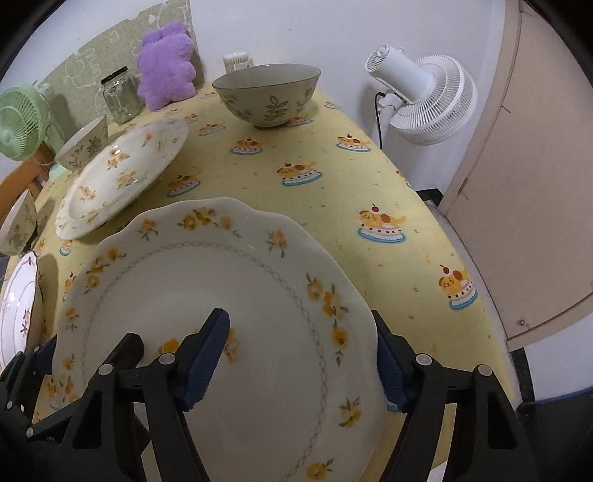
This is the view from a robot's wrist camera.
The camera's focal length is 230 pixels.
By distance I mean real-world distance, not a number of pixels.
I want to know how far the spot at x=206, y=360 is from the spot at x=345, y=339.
6.1 cm

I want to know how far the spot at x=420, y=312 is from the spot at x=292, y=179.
14.9 cm

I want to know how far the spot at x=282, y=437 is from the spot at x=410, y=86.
61.9 cm

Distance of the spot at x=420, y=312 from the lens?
12.8 cm

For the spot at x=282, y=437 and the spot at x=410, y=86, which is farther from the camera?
The spot at x=410, y=86

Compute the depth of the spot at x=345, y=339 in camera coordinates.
9.6 cm

